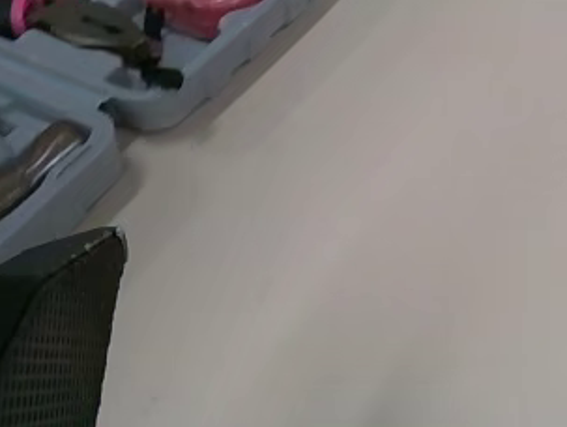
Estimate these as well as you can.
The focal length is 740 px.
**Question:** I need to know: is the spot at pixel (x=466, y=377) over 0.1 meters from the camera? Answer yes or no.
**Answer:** Yes

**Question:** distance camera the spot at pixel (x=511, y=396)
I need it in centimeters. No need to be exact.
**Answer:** Approximately 17 centimeters.

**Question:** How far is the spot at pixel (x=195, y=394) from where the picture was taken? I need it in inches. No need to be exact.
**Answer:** Estimated at 7 inches.

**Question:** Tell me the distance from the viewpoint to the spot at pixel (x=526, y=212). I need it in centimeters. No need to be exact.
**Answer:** Maybe 21 centimeters.

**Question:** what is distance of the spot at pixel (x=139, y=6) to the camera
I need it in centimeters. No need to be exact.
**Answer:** Roughly 30 centimeters.

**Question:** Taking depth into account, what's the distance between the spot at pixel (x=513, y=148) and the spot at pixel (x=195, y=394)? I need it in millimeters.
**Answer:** Best guess: 120 millimeters.

